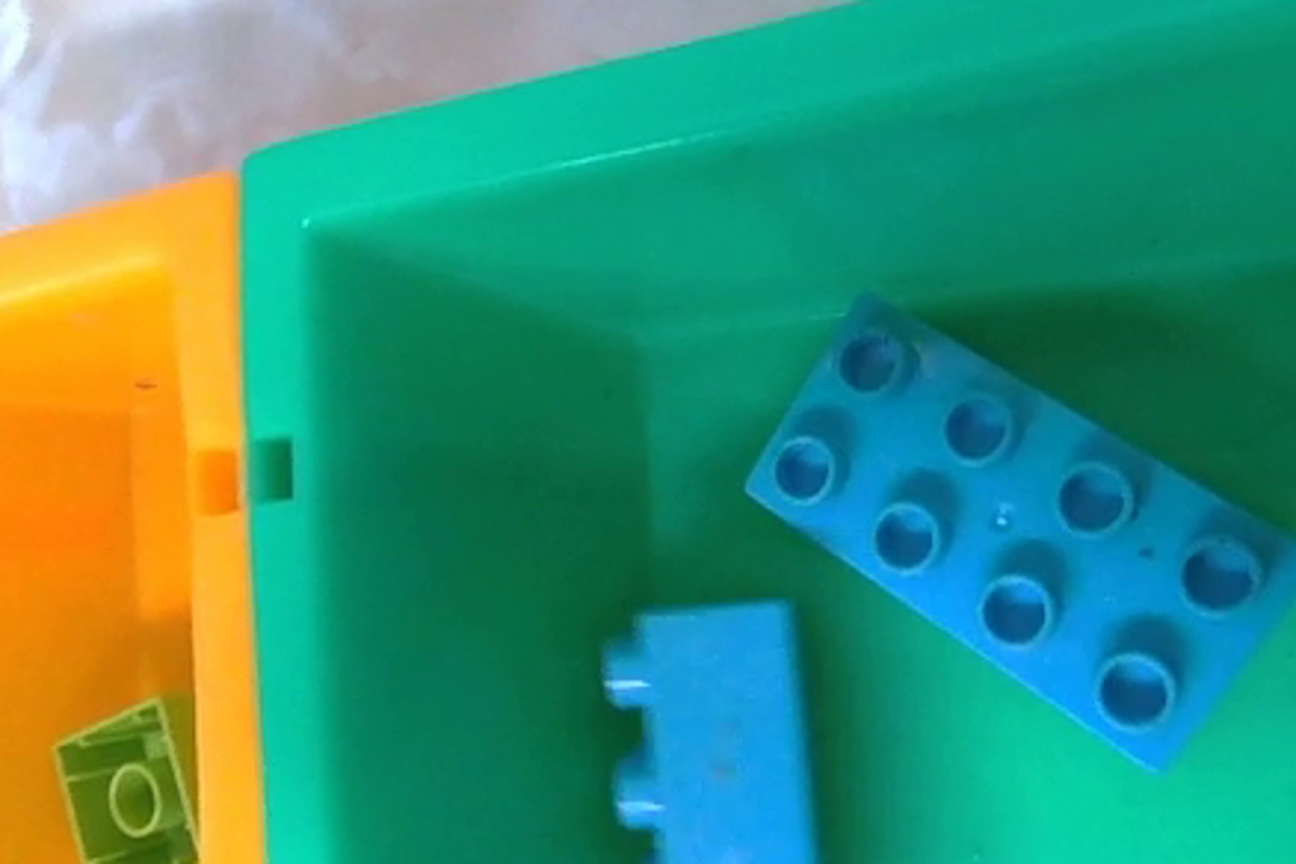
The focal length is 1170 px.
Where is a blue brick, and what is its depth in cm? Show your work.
Location: (1045, 540)
Edges: (808, 380), (1237, 665)
Apparent size = √((1237 − 808)² + (665 − 380)²) = 515 px
True size ≈ 6.2 cm
Distance from the camera = focal length × true size ÷ apparent size = 1170 × 6.2 ÷ 515 = 14.1 cm
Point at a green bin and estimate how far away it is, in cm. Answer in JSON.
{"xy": [1238, 170], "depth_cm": 11.2}
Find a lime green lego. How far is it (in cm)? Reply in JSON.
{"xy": [125, 773], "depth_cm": 21.2}
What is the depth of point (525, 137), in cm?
11.0
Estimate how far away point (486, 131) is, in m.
0.111
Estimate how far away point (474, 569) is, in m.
0.141
